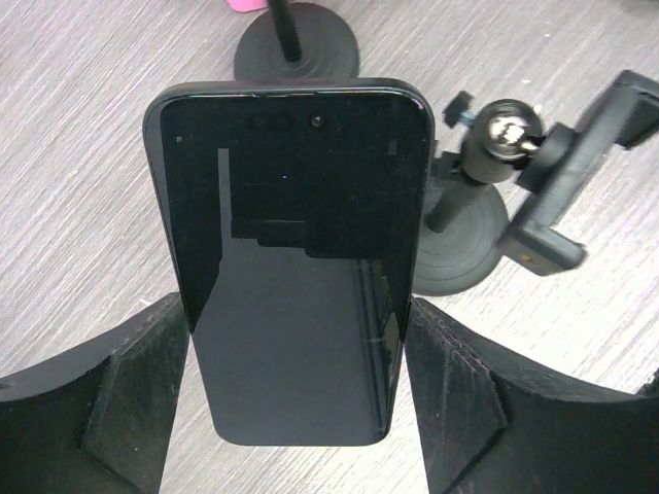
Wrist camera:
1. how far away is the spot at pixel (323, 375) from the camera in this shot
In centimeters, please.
Maybe 14.9 centimeters.
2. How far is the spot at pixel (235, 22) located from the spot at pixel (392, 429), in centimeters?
Looks like 38.8 centimeters.
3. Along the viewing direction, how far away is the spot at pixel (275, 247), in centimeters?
12.1 centimeters, roughly.
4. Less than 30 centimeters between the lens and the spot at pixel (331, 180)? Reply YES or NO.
YES
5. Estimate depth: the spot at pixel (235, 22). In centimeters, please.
It's about 41.4 centimeters away.
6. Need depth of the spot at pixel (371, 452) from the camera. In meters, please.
It's 0.352 meters away.
